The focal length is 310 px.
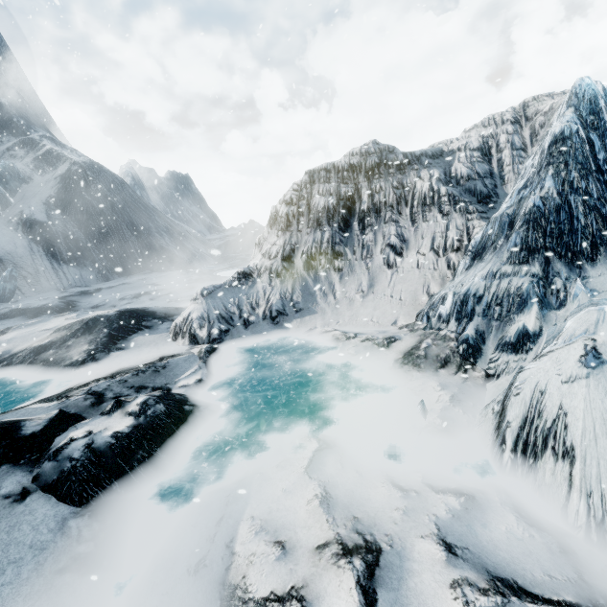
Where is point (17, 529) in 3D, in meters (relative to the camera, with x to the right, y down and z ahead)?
(-2.76, 2.19, 2.97)

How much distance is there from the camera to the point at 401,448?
384 cm

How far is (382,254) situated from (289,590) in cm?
842

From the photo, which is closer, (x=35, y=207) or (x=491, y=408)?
(x=491, y=408)

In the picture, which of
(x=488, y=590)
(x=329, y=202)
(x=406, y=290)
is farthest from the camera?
(x=329, y=202)

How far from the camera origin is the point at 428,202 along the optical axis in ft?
31.3

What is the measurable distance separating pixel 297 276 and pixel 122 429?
6.51 m

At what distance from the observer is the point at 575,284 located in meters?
5.13

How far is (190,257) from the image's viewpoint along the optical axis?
28835 millimetres

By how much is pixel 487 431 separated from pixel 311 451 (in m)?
2.16

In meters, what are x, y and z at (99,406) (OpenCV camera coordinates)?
(-3.30, 1.65, 4.96)

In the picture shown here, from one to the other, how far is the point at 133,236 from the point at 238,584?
94.4 feet

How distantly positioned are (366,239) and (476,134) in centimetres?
630

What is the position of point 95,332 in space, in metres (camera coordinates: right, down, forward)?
(-6.09, 0.84, 8.98)

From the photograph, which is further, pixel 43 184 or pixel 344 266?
pixel 43 184

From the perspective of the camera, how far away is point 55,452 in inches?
145

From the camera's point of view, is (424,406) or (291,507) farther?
(424,406)

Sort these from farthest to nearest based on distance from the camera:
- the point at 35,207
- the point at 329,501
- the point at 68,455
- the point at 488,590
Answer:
the point at 35,207 > the point at 68,455 > the point at 329,501 > the point at 488,590

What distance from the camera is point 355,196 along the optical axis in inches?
414

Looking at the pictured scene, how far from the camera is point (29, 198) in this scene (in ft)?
80.9

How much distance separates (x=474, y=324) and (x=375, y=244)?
4.88 meters

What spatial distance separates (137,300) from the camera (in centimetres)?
1454

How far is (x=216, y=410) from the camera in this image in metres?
5.02
